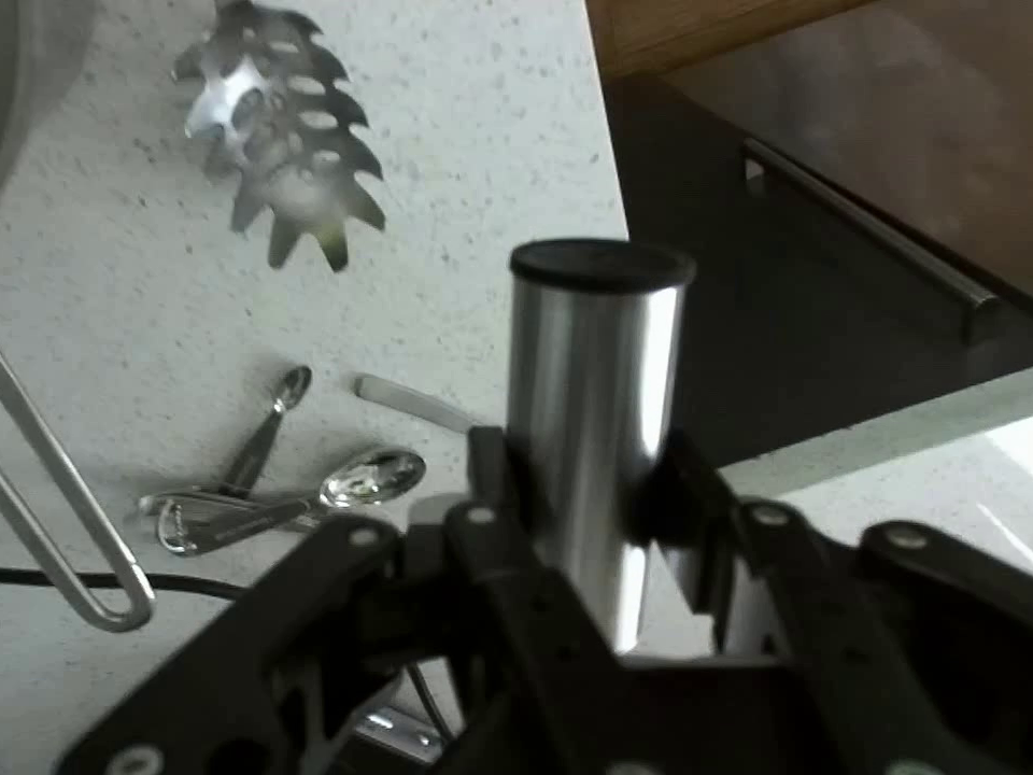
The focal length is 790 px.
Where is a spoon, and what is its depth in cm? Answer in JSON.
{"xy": [384, 469], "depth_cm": 37.8}
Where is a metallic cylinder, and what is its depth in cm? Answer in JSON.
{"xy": [599, 286], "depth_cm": 13.7}
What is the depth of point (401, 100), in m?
0.293
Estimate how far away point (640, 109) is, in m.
1.055
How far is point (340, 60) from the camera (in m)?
0.279
